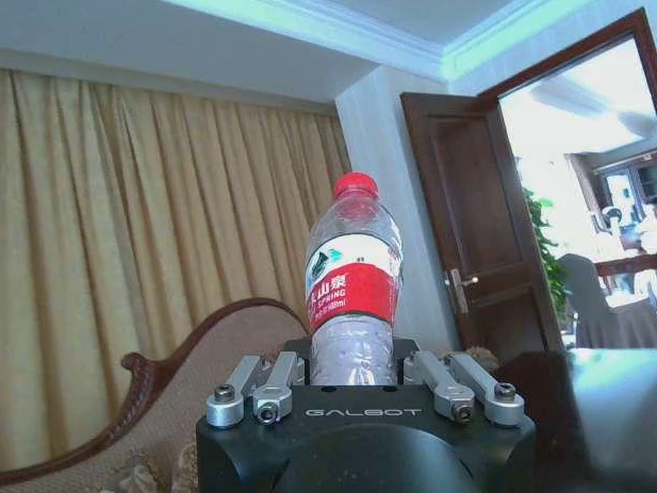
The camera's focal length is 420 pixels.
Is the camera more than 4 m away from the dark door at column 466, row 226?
Nope.
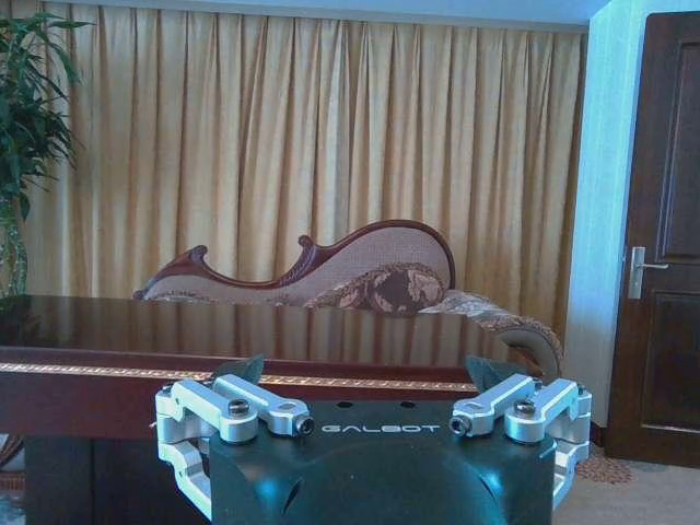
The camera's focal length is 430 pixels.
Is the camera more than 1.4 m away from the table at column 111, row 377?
Nope.
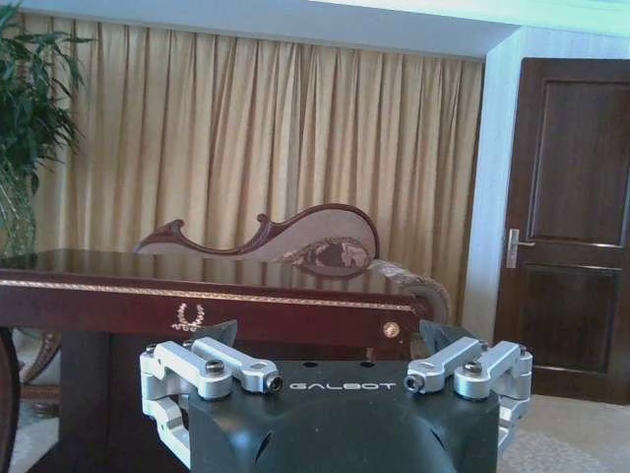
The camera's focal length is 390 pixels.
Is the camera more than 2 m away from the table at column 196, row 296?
Nope.
